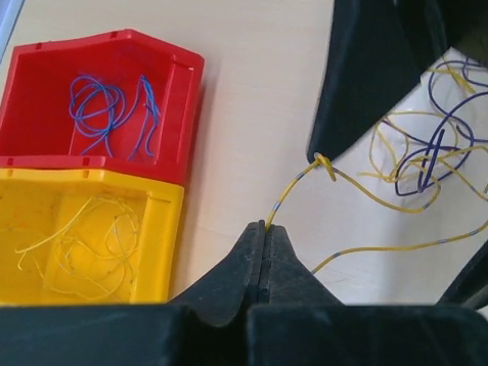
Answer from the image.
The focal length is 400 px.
deeper of the yellow plastic bin at (62, 237) and the small knot: the yellow plastic bin
